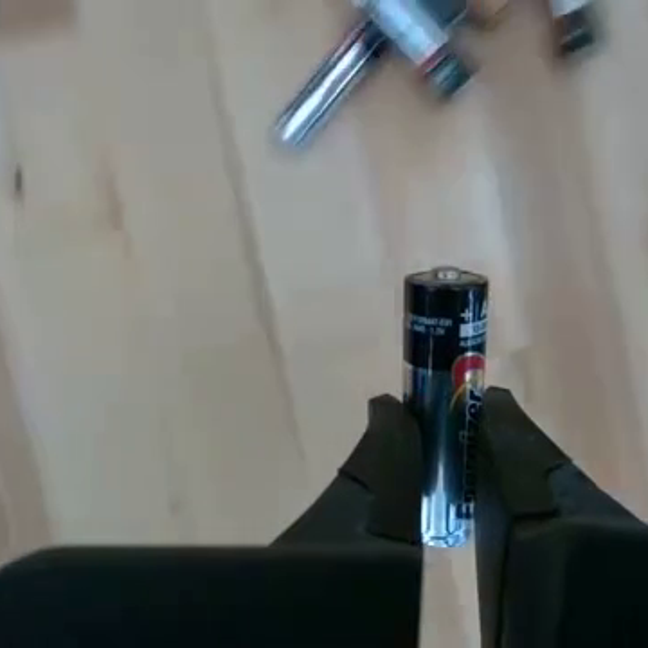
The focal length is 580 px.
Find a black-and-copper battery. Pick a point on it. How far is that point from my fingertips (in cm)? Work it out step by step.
Where the fingertips would meet: at (416, 430), depth ≈ 10.9 cm
Black-and-copper battery: at (445, 290), depth ≈ 9.0 cm
Ahead = object depth - fingertip depth = 9.0 - 10.9 = -1.9 cm
Right of the fingertips ≈ 0.3 cm
Down from the fingertips ≈ -2.5 cm
Total distance = sqrt(ahead^2 + right^2 + down^2) = sqrt((-1.9)^2 + 0.3^2 + (-2.5)^2) = 3.2 cm
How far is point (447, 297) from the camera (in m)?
0.090
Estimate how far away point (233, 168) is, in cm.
20.5
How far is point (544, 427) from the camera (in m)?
0.212
